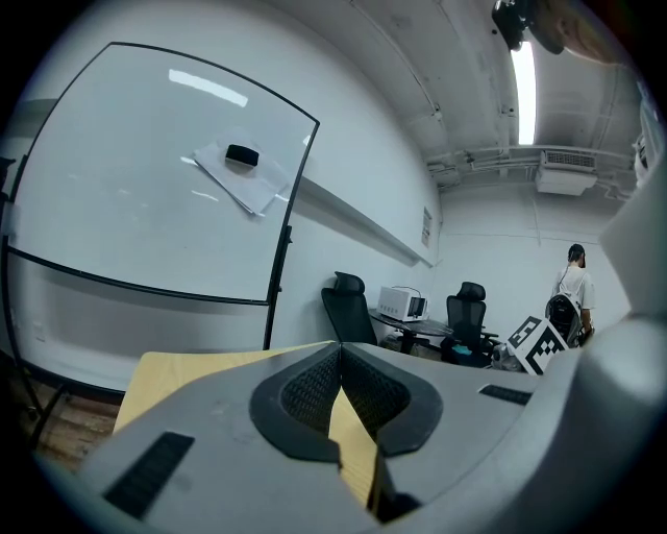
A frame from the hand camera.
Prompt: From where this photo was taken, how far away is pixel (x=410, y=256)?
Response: 209.6 cm

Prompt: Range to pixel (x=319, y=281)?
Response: 111.2 cm

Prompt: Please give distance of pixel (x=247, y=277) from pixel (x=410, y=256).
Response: 209.6 cm

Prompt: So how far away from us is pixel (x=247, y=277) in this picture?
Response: 52.0 cm

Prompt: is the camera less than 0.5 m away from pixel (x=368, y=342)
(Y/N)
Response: N

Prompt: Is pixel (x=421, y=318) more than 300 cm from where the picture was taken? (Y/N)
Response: N

